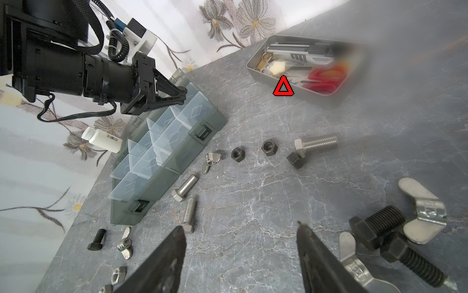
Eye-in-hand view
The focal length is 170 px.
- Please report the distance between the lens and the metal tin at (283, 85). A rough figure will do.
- About 28 cm from the camera.
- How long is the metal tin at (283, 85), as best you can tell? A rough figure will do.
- My estimate is 21 cm.
